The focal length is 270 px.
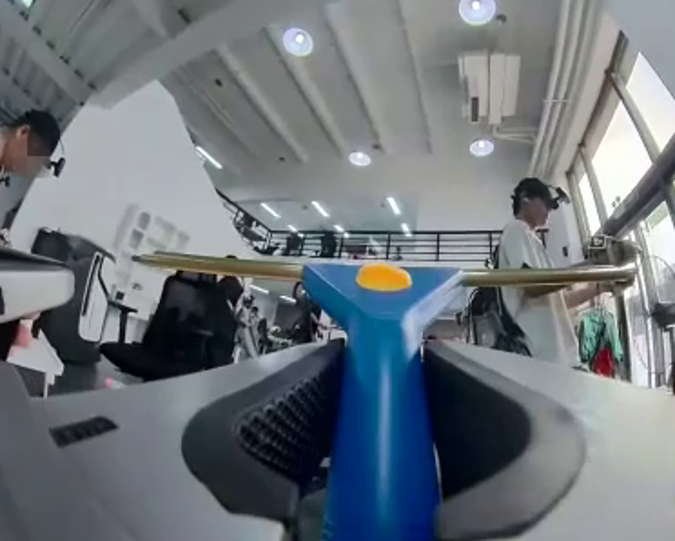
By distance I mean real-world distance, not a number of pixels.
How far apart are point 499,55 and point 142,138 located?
6.126 metres

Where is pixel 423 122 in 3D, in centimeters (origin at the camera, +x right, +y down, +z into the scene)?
(222.1, -386.1, 626.5)

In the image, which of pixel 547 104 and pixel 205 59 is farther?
pixel 205 59

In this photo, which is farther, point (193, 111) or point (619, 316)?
point (193, 111)

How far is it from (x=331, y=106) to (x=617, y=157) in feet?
21.925

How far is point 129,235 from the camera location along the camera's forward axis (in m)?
3.523

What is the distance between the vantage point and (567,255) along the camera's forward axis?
179.11 inches

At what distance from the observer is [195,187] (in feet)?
15.148

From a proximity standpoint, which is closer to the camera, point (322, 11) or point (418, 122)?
point (322, 11)

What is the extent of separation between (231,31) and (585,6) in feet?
15.624

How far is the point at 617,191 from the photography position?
2.875 m

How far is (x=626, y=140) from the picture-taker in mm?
2390

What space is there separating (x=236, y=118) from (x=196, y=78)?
5.286ft

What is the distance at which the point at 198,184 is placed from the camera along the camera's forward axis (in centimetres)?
468.6

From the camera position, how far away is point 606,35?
5.954ft

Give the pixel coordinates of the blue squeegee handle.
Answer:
[380,463]

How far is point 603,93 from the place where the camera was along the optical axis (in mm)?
2628

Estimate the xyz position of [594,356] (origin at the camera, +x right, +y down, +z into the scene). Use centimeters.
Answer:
(368.7, 152.7, 308.3)
